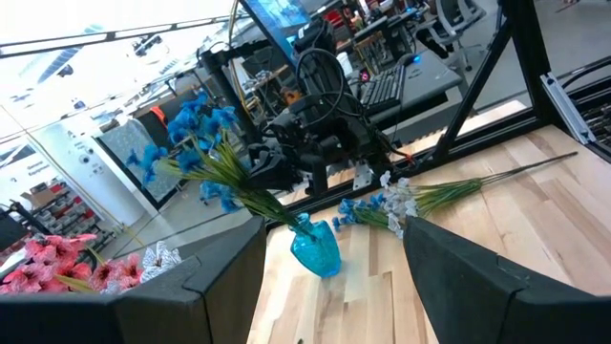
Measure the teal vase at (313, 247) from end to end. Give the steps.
True size ~ 13.4 cm
Opposite edges: (302, 213), (324, 277)
Size in pixels = sqrt((324 - 302)**2 + (277 - 213)**2) = 68 px
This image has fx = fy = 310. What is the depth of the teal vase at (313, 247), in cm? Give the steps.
Depth = focal length * true size / size in pixels = 310 * 13.4 / 68 = 61.1 cm
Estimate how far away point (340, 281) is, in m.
0.569
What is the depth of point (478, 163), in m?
0.641
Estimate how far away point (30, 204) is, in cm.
465.5
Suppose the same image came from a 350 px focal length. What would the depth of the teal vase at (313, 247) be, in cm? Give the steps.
Depth = focal length * true size / size in pixels = 350 * 13.4 / 68 = 69.0 cm
